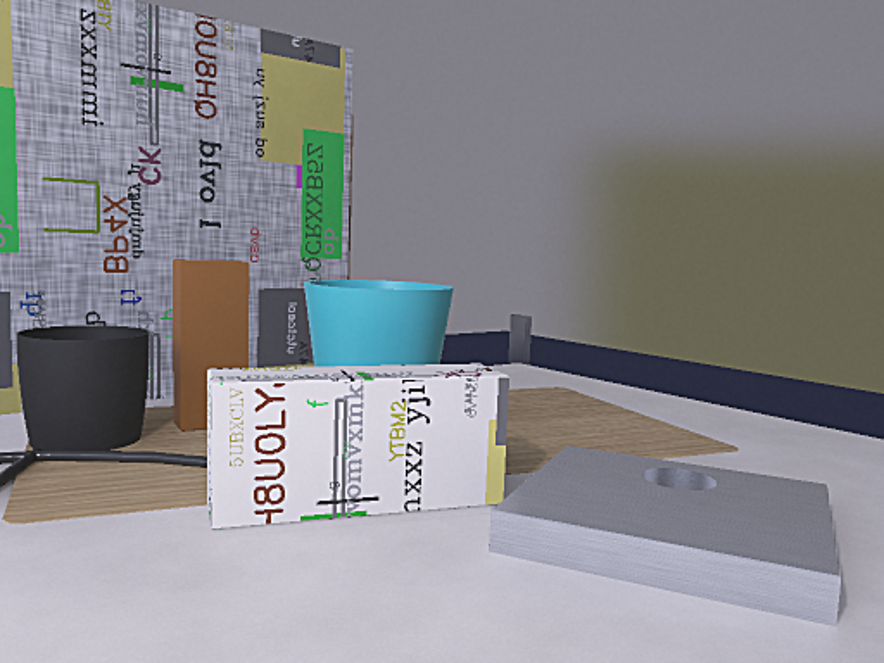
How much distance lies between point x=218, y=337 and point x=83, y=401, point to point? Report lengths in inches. 3.4
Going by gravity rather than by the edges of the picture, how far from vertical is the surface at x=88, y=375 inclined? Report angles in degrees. 3
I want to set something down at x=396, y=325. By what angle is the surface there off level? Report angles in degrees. 82
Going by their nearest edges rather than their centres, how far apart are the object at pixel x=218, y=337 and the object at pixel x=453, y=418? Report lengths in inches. 5.1
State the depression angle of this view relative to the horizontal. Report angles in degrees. 7
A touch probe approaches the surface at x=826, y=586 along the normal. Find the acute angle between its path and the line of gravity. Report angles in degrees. 90
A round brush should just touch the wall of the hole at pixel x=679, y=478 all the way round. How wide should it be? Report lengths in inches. 1.3
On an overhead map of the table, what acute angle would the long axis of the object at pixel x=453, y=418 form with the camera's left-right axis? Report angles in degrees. 20
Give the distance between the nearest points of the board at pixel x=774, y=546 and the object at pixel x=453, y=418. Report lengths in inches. 0.5
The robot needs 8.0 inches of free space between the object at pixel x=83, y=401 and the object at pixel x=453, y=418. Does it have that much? No.
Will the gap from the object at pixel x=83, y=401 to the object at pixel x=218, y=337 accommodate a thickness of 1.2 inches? No.
